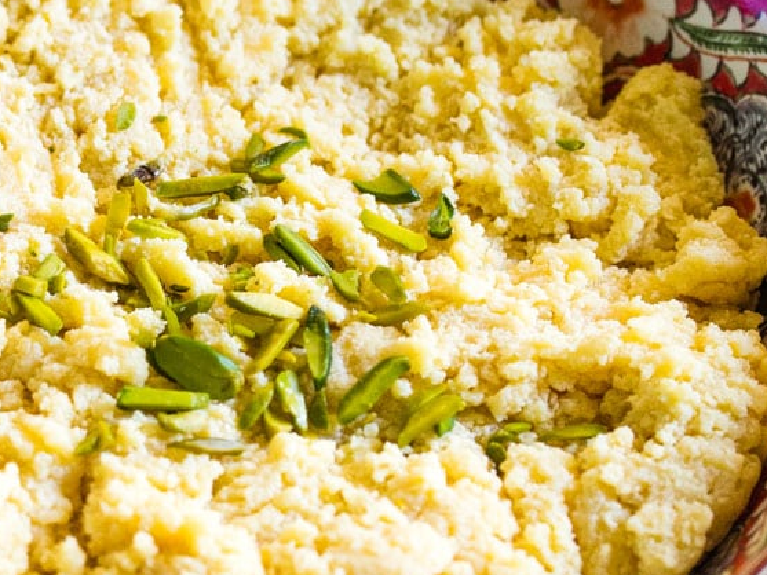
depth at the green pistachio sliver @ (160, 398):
0.369 m
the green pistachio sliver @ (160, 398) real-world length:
0.014 m
